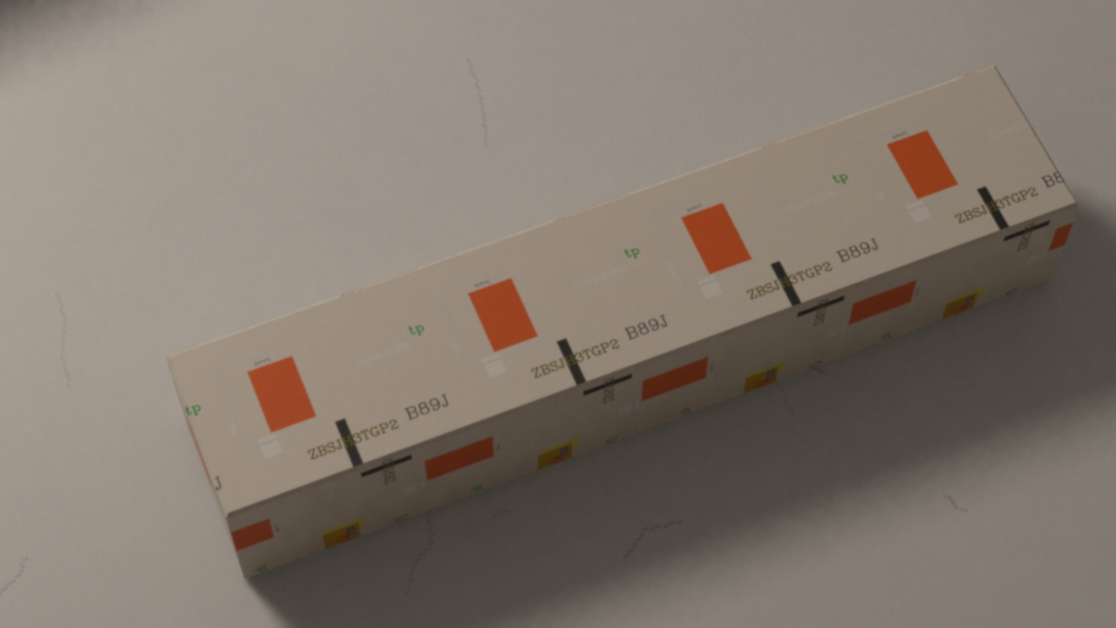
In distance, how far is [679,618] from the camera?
52.6 centimetres

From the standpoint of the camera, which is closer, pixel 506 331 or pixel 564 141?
pixel 506 331

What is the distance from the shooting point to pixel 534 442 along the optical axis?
0.53 metres

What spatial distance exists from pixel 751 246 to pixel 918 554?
78 millimetres

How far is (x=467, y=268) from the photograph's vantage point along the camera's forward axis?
0.53 meters

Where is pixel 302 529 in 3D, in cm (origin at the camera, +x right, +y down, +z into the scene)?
(-5.6, 4.7, 51.9)

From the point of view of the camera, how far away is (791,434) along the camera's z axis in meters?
0.55

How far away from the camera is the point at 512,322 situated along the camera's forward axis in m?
0.52

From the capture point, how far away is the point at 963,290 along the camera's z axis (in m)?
0.55

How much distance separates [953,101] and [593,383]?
0.11m

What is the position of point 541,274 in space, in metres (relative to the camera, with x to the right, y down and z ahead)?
(-0.004, -0.009, 0.528)

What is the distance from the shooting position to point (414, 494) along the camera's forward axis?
0.53m

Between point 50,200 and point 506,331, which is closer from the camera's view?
point 506,331

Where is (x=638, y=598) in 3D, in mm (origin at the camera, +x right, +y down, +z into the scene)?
(18, 63, 528)

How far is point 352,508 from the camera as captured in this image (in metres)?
0.52

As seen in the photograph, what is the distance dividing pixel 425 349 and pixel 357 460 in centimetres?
3.0

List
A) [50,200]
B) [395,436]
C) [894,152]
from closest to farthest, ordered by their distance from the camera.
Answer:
[395,436], [894,152], [50,200]

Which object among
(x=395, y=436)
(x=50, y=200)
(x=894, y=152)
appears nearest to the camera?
(x=395, y=436)

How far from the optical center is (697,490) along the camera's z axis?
541 mm

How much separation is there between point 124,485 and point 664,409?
12.4 cm

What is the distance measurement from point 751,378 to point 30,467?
0.17m

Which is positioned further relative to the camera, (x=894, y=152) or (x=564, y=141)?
(x=564, y=141)

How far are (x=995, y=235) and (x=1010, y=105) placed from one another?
0.115 ft
